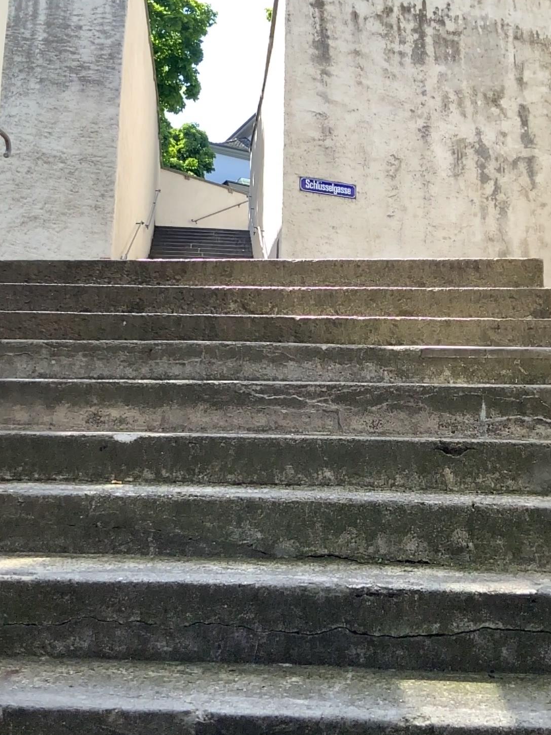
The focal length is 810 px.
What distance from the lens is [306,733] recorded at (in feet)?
4.65

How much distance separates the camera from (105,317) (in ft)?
11.3

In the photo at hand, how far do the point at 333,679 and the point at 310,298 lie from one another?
7.16ft

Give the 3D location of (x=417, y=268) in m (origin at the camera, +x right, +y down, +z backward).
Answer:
(0.68, -0.47, -3.86)

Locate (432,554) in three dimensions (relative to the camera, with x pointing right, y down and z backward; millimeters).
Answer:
(376, 445, -1947)

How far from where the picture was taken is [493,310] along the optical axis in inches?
134

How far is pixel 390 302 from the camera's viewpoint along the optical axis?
11.5 feet

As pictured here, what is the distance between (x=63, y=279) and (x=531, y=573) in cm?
277

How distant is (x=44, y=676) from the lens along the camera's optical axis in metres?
1.61

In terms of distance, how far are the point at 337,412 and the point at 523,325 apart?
109 centimetres

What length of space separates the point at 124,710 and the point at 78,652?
13.6 inches

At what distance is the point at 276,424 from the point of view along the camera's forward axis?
101 inches

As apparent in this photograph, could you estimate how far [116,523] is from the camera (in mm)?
2089

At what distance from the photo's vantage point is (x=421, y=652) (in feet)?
5.58

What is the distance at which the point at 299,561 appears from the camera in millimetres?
1916

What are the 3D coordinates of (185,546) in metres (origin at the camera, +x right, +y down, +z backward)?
(-0.22, 0.44, -2.01)

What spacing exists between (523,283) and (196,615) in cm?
244
